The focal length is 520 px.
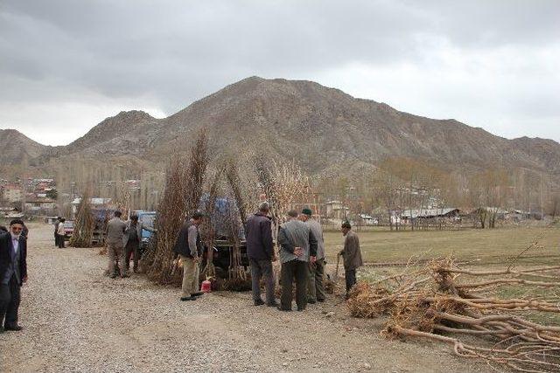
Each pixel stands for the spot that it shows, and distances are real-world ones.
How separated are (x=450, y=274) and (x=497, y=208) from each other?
75990 millimetres

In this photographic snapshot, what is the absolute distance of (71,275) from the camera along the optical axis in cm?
1388

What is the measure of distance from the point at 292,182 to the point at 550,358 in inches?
259

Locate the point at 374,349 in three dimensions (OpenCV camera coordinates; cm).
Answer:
(123, 214, 682)

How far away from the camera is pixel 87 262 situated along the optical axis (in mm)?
17469

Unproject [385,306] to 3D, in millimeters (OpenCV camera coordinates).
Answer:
(1822, 2071, 9031)

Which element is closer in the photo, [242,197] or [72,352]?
[72,352]

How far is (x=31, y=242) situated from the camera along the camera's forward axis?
99.5 ft

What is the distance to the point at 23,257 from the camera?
8062mm

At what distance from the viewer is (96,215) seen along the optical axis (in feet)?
84.9

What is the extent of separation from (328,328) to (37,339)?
4135 mm

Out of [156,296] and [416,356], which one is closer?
[416,356]

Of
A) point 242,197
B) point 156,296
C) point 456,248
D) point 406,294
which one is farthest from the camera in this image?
point 456,248

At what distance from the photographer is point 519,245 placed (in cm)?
3062

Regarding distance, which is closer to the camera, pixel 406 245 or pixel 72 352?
pixel 72 352

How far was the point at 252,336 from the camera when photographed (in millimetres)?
7355

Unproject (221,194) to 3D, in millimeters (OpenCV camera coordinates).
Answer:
(-1440, 195, 12930)

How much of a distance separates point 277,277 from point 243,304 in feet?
5.07

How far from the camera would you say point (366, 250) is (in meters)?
27.9

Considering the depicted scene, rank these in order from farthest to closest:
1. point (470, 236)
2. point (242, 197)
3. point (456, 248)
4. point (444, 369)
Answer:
point (470, 236)
point (456, 248)
point (242, 197)
point (444, 369)

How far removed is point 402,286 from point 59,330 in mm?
5456

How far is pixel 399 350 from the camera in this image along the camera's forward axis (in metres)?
6.82

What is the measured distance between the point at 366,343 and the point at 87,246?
68.8 feet
